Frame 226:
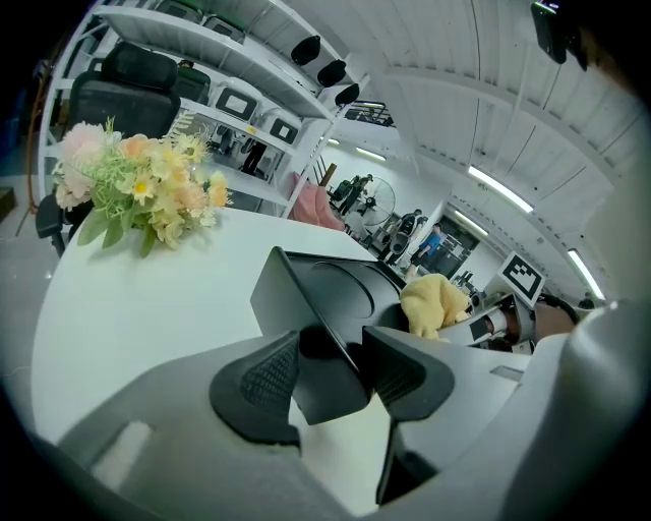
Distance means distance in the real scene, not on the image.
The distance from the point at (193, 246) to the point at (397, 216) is four hundred eighty-six centimetres.
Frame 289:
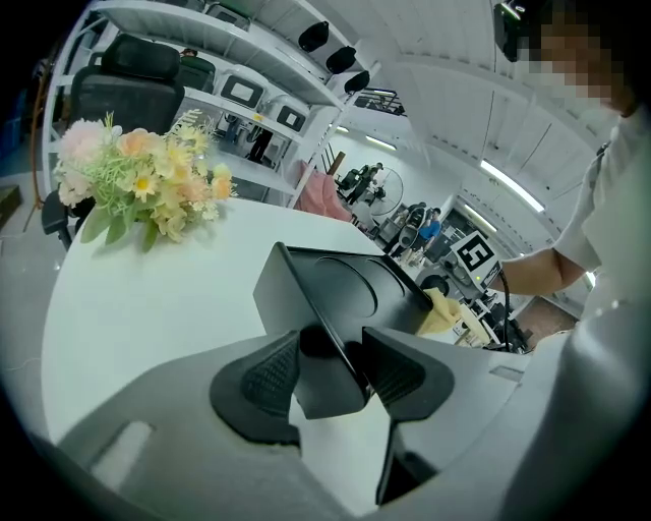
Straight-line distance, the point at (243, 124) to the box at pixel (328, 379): six hundred thirteen centimetres.
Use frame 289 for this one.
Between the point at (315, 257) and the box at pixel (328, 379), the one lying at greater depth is the point at (315, 257).
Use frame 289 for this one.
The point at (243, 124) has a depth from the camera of three hundred sixty-three centimetres.
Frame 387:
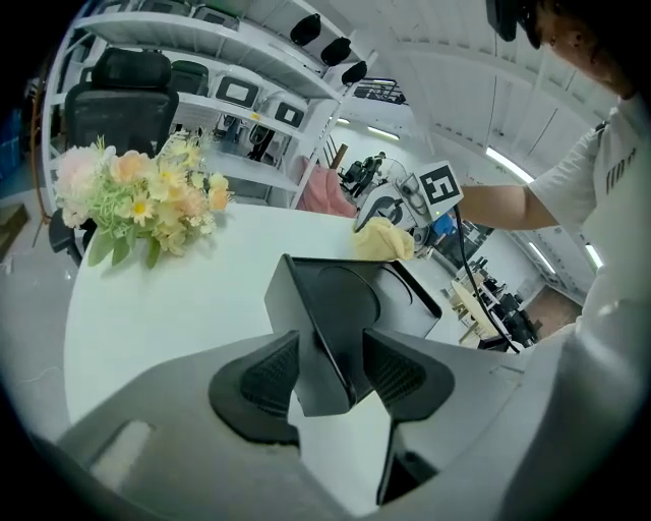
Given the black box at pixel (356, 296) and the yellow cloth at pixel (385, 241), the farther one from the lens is the yellow cloth.
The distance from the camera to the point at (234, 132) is three hundred sixty-three centimetres.
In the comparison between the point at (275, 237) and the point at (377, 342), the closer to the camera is the point at (377, 342).
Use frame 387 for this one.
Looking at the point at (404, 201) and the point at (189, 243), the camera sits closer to the point at (189, 243).
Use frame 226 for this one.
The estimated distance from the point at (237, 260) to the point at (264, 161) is four hundred fifty-five centimetres.
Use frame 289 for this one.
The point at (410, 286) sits nineteen centimetres from the camera.
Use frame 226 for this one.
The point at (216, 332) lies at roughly twelve centimetres from the camera.
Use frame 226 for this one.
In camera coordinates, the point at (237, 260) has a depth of twenty centimetres.
